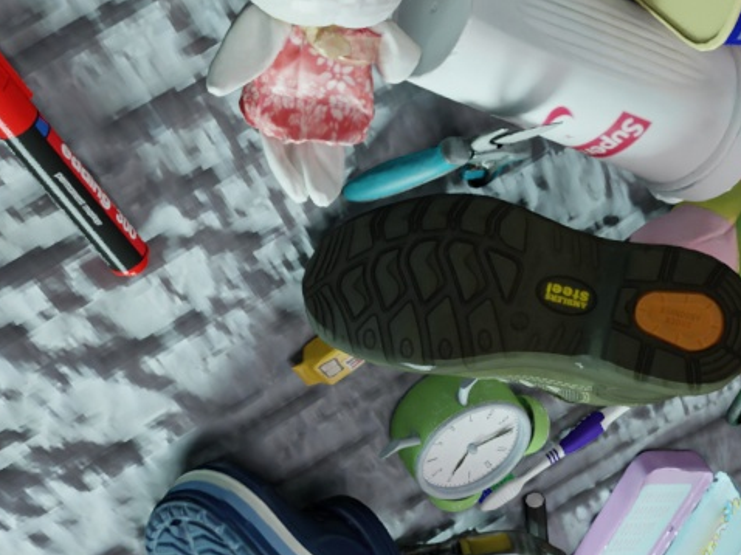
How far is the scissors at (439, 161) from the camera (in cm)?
71.1
